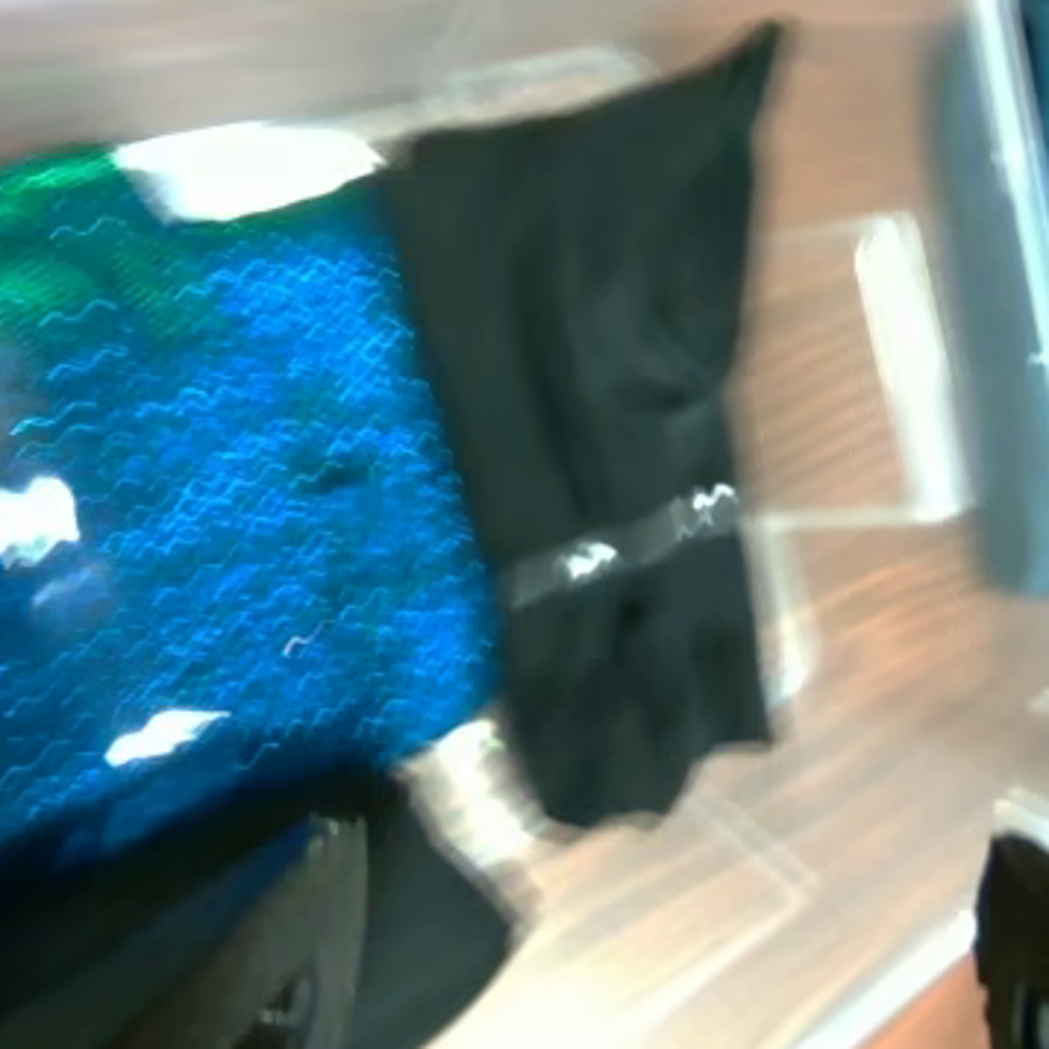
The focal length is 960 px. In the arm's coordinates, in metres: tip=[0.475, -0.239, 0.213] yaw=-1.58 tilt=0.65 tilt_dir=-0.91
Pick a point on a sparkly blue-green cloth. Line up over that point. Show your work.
Sparkly blue-green cloth: pixel (110, 583)
Where the gripper would land: (325, 626)
Gap right in the picture ≈ -0.046 m
Gap up in the picture ≈ 0.014 m
Picture right, in the arm's axes = (cos(yaw), sin(yaw)) = (cos(-1.58), sin(-1.58)) = (-0.009, -1.000)
Picture up, in the arm's axes = (-sin(yaw), cos(yaw)) = (1.000, -0.009)
Move = gap right · picture right + gap up · picture up = -0.046 · (-0.009, -1.000) + 0.014 · (1.000, -0.009) = (0.014, 0.046) m
New position = tip + move = (0.475, -0.239) + (0.014, 0.046) = (0.489, -0.193) m
Distance to move = √(0.014² + 0.046²) = 0.048 m
Lined up to begin with (within 0.02 m)? 0.048 ≥ 0.02, so no
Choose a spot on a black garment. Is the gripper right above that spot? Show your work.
Black garment: pixel (574, 218)
Where the gripper would land: (325, 626)
Gap right in the picture ≈ 0.060 m
Gap up in the picture ≈ 0.104 m
Picture right, in the arm's axes = (cos(yaw), sin(yaw)) = (cos(-1.58), sin(-1.58)) = (-0.009, -1.000)
Picture up, in the arm's axes = (-sin(yaw), cos(yaw)) = (1.000, -0.009)
Move = gap right · picture right + gap up · picture up = 0.060 · (-0.009, -1.000) + 0.104 · (1.000, -0.009) = (0.103, -0.061) m
New position = tip + move = (0.475, -0.239) + (0.103, -0.061) = (0.578, -0.300) m
Distance to move = √(0.103² + (-0.061)²) = 0.120 m
Lined up (within 0.02 m)? 0.120 ≥ 0.02, so no
